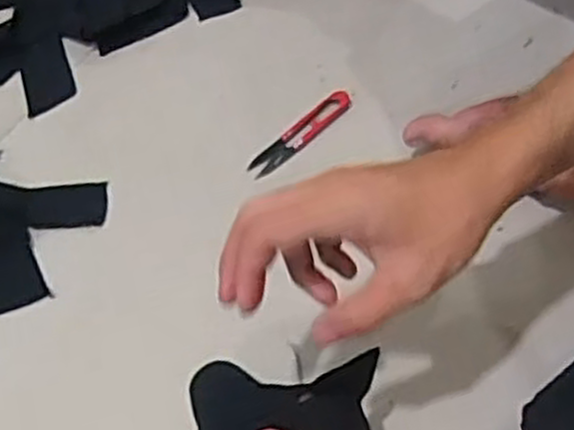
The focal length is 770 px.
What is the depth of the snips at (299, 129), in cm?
66.7
